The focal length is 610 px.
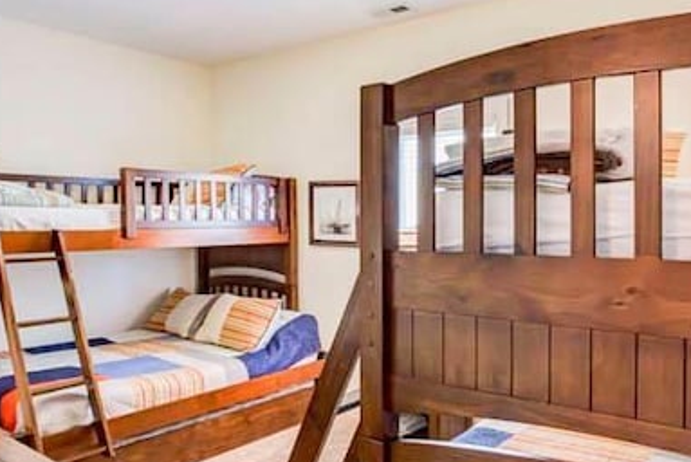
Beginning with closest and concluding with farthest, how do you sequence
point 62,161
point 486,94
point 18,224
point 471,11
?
point 486,94
point 18,224
point 471,11
point 62,161

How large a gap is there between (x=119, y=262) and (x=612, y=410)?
422cm

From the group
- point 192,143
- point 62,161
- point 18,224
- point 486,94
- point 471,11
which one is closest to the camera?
point 486,94

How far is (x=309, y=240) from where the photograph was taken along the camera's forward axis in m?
4.56

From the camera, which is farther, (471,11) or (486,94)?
(471,11)

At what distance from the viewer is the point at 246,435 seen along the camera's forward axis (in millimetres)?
3685

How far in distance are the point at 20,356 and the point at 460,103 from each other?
251 cm

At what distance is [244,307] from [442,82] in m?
3.12

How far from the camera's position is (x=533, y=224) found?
1.14 metres

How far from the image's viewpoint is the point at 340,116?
4.38 m

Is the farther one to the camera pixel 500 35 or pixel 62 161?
pixel 62 161

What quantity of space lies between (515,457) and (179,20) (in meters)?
3.66

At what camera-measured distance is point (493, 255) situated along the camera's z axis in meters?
1.20

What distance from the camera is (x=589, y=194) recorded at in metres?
1.06

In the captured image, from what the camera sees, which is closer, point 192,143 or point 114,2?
point 114,2

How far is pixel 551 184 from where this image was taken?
1.23 m

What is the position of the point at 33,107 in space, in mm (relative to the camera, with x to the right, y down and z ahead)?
(-2040, -814, 4246)

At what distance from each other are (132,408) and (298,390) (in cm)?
113

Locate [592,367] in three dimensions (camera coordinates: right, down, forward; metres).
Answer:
(0.45, 0.25, 1.06)

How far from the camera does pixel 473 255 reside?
1233 mm

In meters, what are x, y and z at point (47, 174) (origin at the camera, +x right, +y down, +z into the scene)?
(-1.99, -0.38, 4.32)

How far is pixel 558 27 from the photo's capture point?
3.34 meters

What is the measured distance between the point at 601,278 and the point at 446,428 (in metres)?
2.55
